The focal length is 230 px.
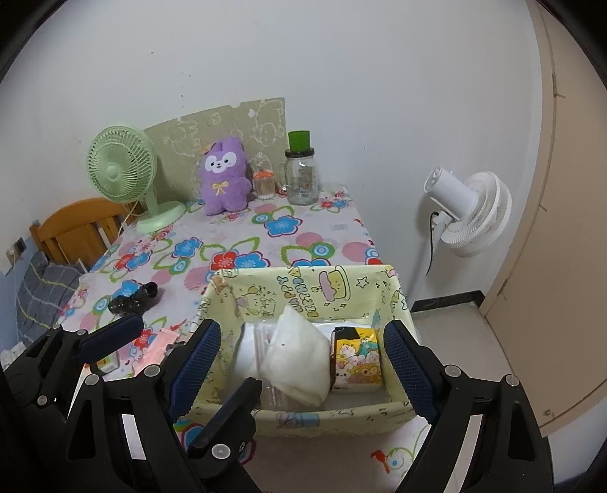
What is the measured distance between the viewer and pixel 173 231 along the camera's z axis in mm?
542

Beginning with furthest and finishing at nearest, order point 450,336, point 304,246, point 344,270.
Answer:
point 450,336
point 304,246
point 344,270

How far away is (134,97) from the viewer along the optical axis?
18.02 inches

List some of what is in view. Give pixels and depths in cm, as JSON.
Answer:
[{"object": "cartoon tissue pack", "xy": [356, 360], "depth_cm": 22.1}, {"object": "white folded cloth", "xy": [299, 360], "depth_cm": 19.6}, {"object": "yellow box", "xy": [322, 413], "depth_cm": 12.8}]

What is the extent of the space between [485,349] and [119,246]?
1.631m

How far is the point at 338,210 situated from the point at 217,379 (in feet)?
1.502

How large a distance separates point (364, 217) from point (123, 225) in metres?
0.935

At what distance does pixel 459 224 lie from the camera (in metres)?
0.566

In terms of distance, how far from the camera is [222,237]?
494 millimetres

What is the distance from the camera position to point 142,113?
50.0cm

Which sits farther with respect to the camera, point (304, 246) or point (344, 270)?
point (304, 246)

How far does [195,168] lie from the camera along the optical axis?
64.2cm

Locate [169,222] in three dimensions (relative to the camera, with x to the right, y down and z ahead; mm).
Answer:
(-376, -108, 583)

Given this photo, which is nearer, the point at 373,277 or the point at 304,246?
the point at 373,277

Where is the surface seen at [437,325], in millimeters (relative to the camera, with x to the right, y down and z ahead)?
(738, 353, 1080)

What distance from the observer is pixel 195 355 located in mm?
85

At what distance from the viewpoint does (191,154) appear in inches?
24.16

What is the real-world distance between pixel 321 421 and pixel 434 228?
2.164ft
